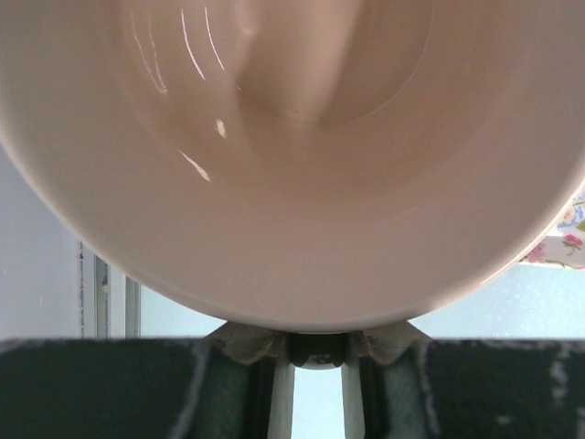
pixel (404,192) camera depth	10.8 cm
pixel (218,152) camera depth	12.4 cm
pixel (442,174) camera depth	10.4 cm
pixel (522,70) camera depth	9.4 cm
